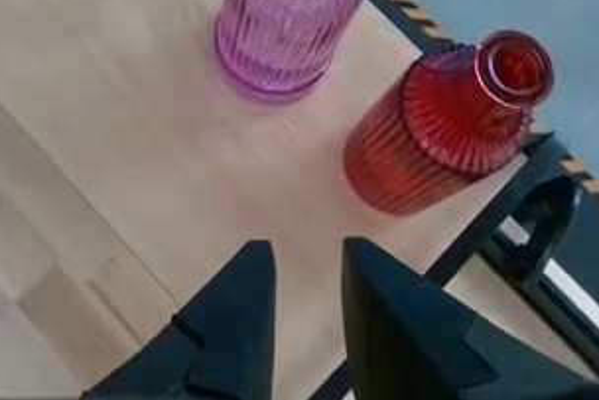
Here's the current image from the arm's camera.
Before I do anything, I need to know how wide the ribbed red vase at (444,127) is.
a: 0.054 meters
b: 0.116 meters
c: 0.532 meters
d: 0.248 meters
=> a
